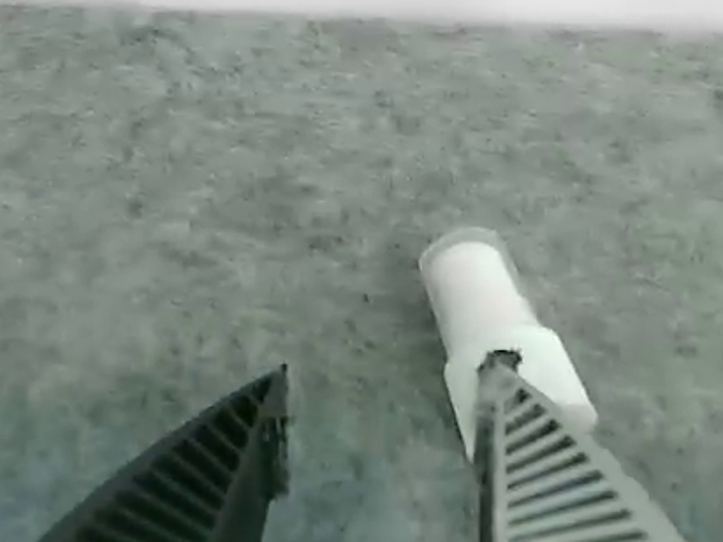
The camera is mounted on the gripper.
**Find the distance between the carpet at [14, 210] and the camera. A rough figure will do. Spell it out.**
seventeen centimetres

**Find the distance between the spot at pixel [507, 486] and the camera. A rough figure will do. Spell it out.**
ten centimetres

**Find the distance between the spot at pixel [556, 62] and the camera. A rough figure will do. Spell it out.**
twenty centimetres

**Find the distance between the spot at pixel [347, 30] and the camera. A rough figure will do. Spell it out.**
twenty centimetres

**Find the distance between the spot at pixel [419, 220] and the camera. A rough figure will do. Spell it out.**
seventeen centimetres

